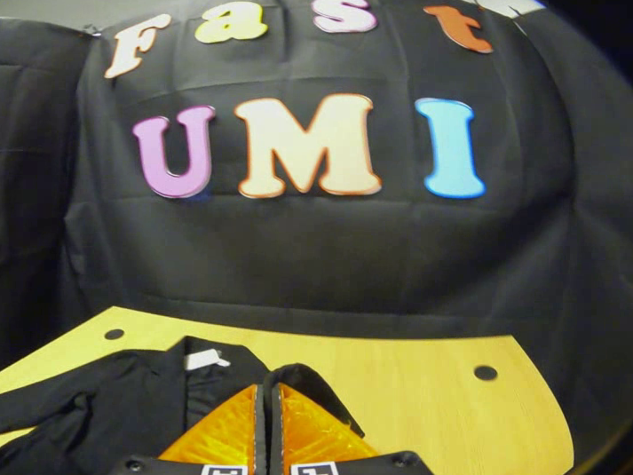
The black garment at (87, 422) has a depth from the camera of 9.6 inches.
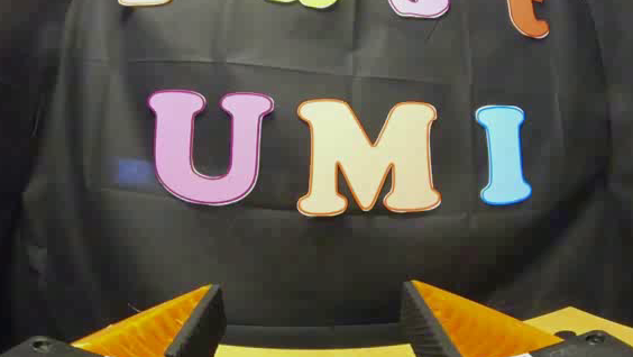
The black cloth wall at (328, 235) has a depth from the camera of 30.9 inches.
